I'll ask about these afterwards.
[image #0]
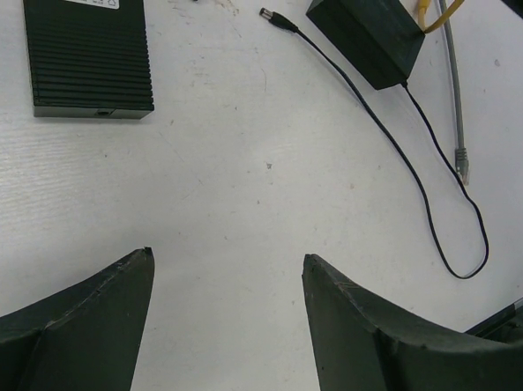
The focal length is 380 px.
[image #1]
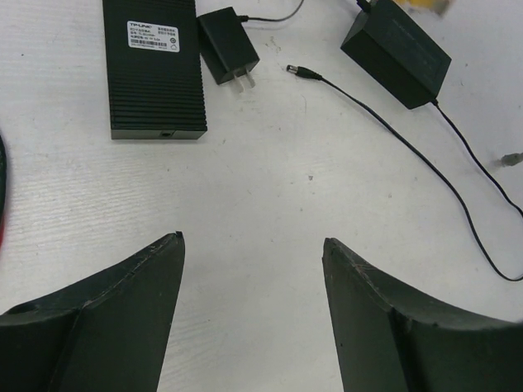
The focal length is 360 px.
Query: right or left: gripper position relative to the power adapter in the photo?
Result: left
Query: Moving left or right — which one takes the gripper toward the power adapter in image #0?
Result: right
